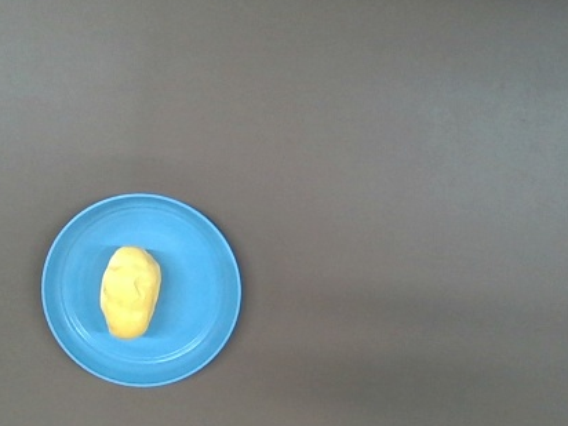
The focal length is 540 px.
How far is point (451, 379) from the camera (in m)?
0.569
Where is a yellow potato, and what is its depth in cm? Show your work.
Position in the image: (133, 276)
Edge pixels: (121, 336), (137, 247)
Apparent size = √((137 − 121)² + (336 − 247)²) = 90 px
Actual size ≈ 8.6 cm
Distance = focal length × actual size / apparent size = 540 × 8.6 / 90 = 51.6 cm
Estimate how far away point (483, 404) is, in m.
0.573
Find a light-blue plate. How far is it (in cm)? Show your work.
Position in the image: (200, 290)
Edge pixels: (42, 290), (240, 290)
Apparent size = 240 − 42 = 198 px
Actual size ≈ 19.8 cm
Distance = focal length × actual size / apparent size = 540 × 19.8 / 198 = 54.0 cm
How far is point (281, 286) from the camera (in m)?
0.555
